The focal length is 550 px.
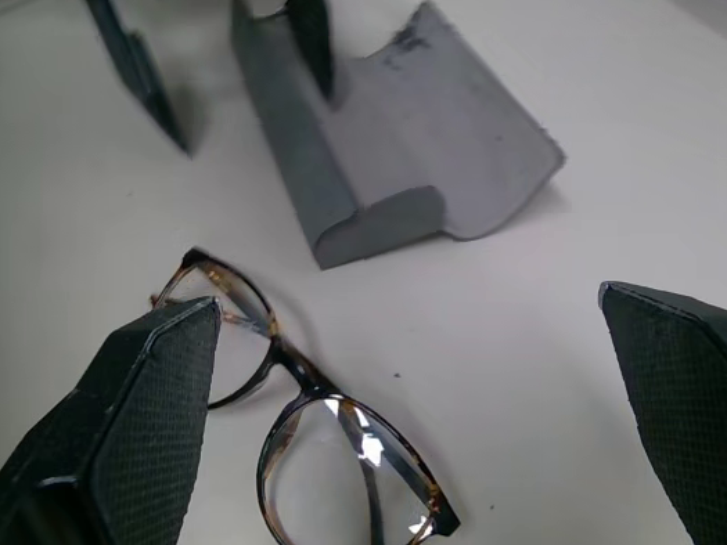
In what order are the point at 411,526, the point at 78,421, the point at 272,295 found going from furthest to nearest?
the point at 272,295, the point at 411,526, the point at 78,421

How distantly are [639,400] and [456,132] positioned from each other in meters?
0.234

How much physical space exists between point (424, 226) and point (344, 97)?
112 millimetres

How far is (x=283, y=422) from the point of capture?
6.80 inches

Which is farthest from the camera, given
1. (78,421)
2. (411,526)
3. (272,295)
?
(272,295)

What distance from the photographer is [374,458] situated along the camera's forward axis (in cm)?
17.6

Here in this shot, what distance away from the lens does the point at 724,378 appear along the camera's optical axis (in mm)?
69

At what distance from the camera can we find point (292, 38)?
295mm

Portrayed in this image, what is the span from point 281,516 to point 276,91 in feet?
0.672

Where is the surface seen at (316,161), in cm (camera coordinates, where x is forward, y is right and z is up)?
(24.3, -2.1, 4.9)

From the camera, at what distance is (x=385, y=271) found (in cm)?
24.2

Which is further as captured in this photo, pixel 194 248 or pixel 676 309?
pixel 194 248

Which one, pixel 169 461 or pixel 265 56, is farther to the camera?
pixel 265 56

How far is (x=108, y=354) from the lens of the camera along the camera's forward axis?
7.0cm

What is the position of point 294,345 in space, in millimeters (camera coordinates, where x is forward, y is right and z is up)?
(214, -27, -28)

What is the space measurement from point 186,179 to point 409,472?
6.77 inches

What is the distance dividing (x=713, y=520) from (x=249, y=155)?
0.821 ft

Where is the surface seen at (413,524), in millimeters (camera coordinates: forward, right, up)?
(165, 15, -77)

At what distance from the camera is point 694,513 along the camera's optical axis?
7.5 cm

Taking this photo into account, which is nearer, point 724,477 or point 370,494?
point 724,477

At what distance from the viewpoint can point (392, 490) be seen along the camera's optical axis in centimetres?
17.1

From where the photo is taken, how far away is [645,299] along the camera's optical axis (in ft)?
0.288
